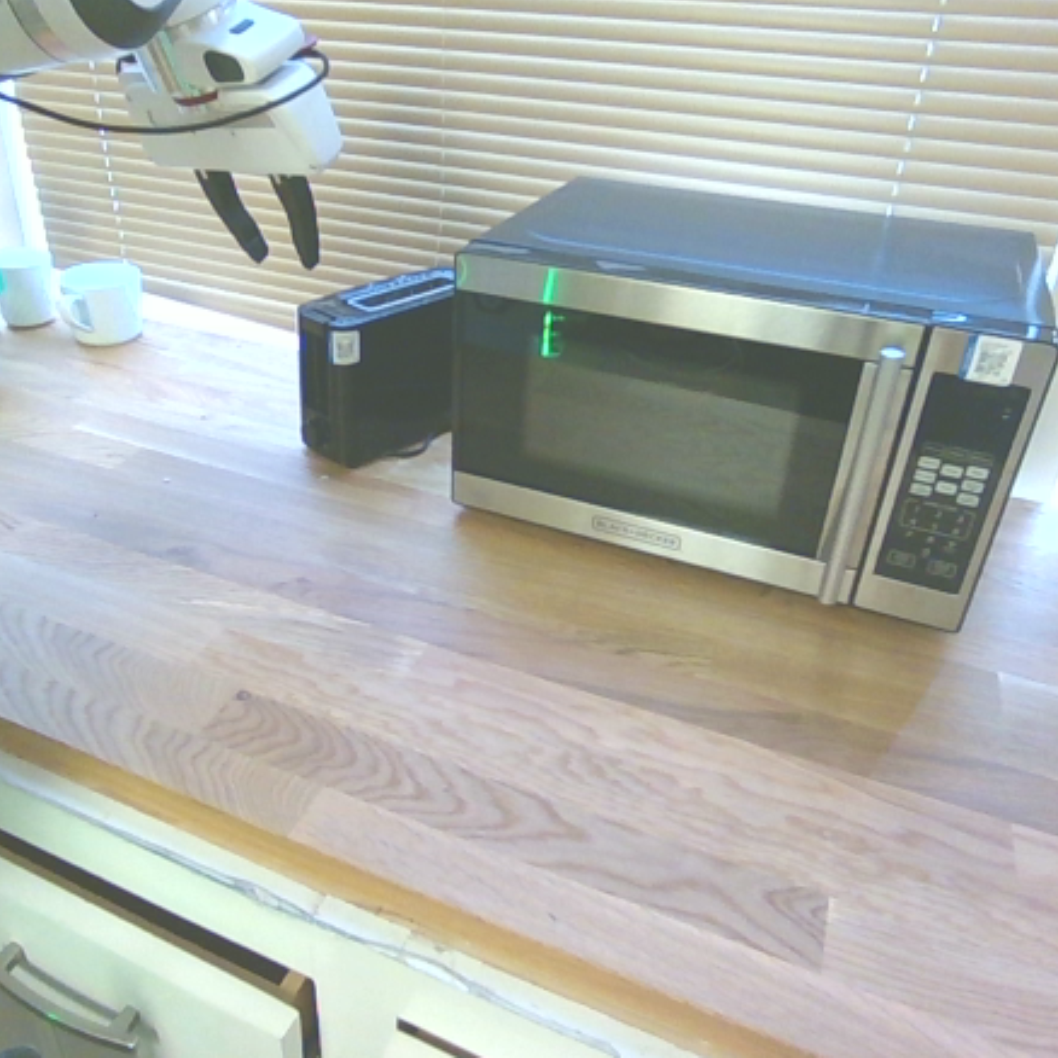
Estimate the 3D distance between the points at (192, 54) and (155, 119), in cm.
11.8
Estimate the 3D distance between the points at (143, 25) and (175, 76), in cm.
9.5
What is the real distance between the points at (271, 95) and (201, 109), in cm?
9.4
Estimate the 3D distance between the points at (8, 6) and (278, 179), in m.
0.230
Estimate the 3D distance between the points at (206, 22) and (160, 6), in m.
0.077
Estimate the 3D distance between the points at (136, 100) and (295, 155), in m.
0.160
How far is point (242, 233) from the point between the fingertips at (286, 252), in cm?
4.1
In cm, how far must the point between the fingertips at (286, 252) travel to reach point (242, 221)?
4.6
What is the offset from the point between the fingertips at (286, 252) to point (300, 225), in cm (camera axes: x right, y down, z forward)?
2.1, -0.9, -5.4
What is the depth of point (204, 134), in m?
0.759
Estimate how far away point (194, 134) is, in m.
0.765
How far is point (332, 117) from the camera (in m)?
0.713
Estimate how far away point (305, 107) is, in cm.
69.1
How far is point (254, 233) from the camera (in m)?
0.851
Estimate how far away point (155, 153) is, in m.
0.809
